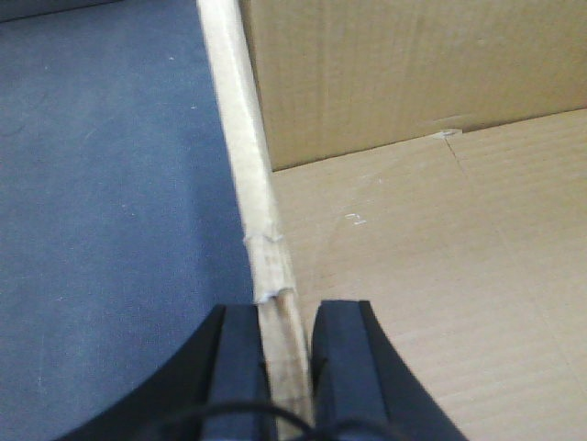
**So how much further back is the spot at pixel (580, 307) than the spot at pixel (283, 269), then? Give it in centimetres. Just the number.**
18.3

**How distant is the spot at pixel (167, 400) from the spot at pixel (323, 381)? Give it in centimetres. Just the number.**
2.8

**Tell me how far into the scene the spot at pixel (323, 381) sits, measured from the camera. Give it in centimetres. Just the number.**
8.1

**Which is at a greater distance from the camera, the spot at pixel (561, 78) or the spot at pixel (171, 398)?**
spot at pixel (561, 78)

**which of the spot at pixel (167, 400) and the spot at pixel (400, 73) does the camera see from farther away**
spot at pixel (400, 73)

